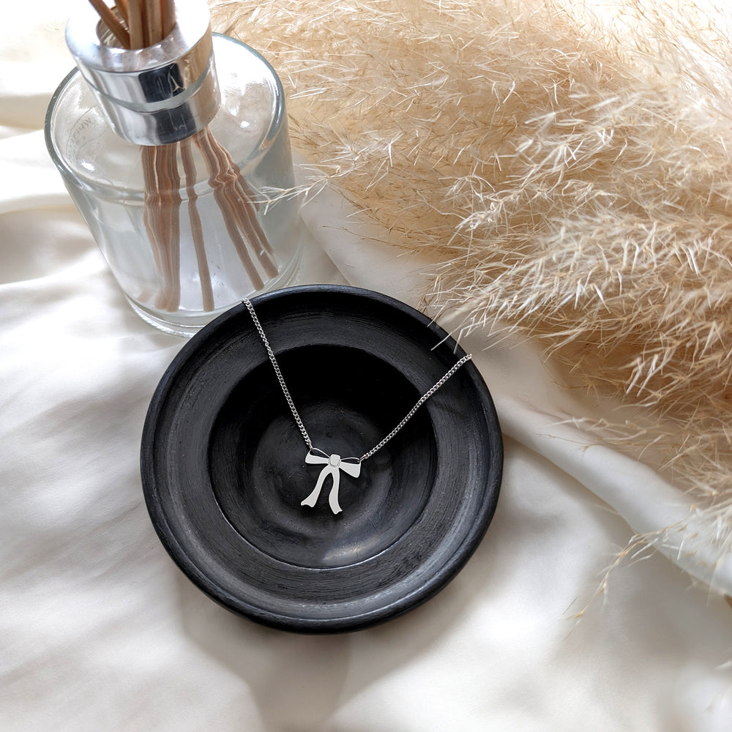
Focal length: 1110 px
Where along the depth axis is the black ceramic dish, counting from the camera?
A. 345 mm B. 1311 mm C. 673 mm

A

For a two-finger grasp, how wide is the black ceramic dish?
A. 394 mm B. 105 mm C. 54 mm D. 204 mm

B

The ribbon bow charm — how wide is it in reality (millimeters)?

17 mm.

